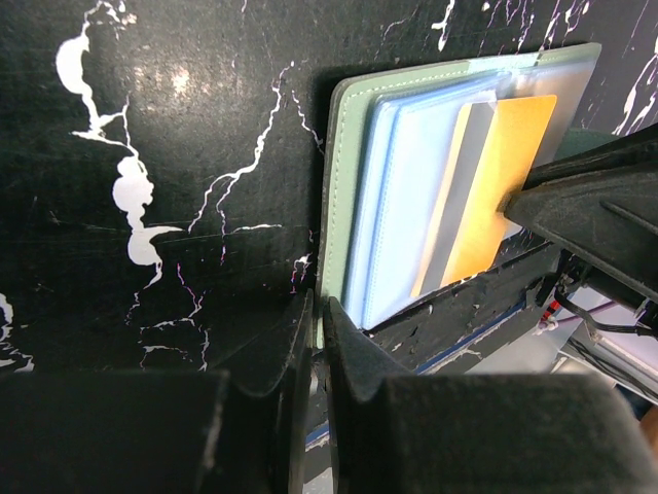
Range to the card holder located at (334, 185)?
~0.119 meters.
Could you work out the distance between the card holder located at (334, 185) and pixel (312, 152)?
~0.012 meters.
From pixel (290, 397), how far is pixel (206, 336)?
~0.058 meters.
